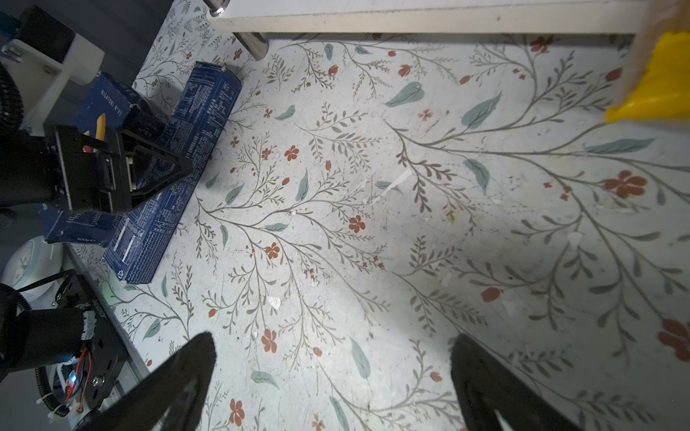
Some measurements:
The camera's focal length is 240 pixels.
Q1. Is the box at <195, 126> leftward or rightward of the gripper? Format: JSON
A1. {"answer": "left"}

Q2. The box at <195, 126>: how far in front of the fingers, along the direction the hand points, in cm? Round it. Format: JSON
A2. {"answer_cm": 24}

